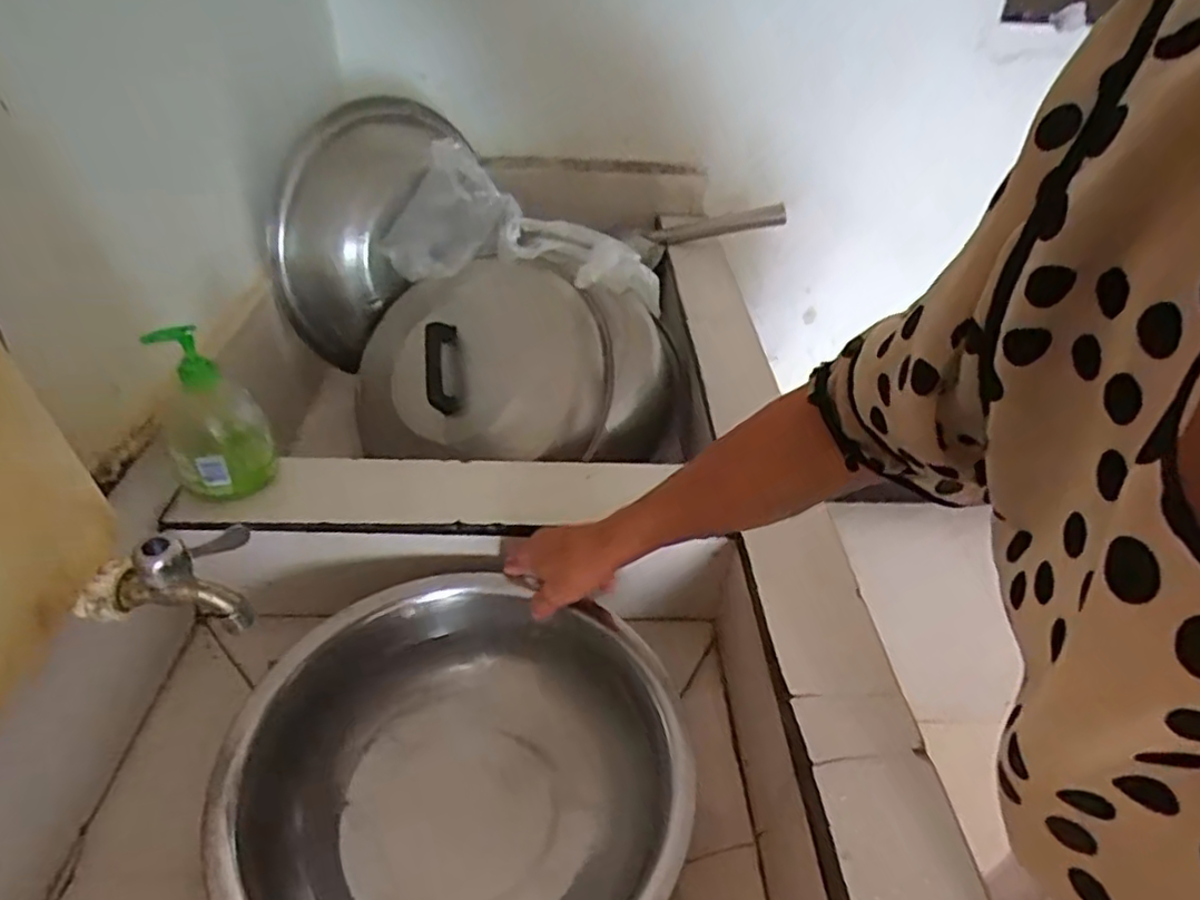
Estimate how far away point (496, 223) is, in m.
0.749
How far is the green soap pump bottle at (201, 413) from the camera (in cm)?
65.4
